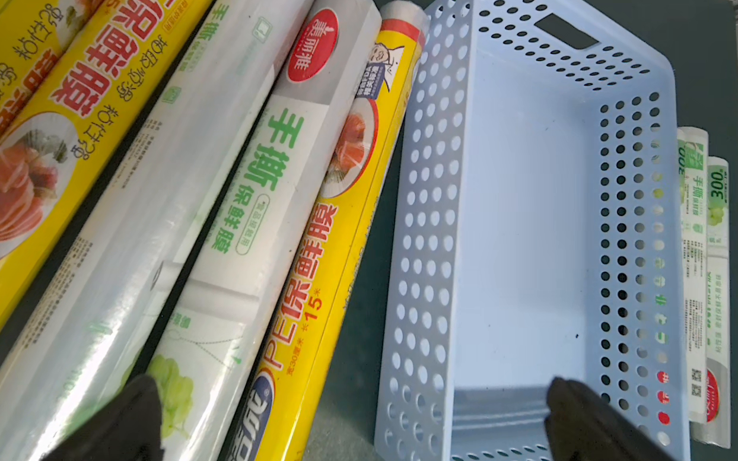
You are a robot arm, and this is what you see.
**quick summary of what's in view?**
An empty plastic basket sits on a dark surface with packs of cling film on both sides, and two dark gripper tips show at the bottom edge.

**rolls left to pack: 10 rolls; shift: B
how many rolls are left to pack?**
There are 10 rolls left to pack.

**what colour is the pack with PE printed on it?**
Mostly yellow

**How much distance separates the camera from the slim yellow roll at (325, 276) in centimetres? Round it.**
24 centimeters.

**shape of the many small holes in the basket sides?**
Round

**Out of the spot at pixel (711, 230) and the yellow-labelled cylindrical plastic-wrap roll at (1, 177), which one is the farther away?**
The spot at pixel (711, 230).

